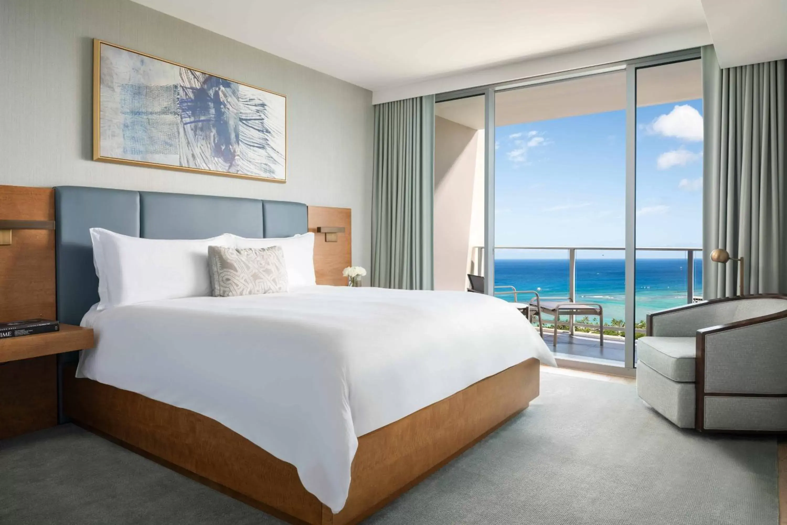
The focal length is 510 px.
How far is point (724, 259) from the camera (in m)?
3.404
